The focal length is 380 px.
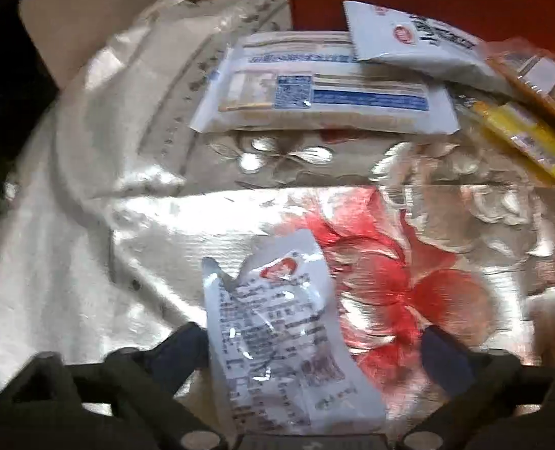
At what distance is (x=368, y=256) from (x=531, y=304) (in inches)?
3.17

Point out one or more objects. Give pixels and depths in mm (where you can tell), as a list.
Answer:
- cloth (145, 213): 187 mm
- small clear printed snack packet (280, 335)

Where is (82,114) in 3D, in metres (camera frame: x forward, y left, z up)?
(0.250, 0.147, 0.083)

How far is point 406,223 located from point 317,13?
0.161 m

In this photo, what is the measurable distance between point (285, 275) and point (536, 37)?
0.884 feet

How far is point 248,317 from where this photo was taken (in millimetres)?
140

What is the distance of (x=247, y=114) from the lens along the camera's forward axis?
0.198 metres

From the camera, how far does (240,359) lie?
13.4 cm

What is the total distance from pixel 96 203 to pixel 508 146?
0.239 meters

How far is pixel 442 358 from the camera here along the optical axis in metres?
0.107

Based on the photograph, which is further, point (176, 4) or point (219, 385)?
point (176, 4)

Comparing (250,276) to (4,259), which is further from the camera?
(4,259)

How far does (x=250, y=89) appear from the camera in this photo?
0.204 metres

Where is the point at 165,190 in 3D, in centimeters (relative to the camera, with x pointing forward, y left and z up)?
(19.4, 5.9, 1.8)

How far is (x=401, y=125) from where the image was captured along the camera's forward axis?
0.189m

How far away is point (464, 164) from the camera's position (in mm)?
184

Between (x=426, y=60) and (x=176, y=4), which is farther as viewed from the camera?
(x=176, y=4)

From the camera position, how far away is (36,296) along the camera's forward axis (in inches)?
6.81
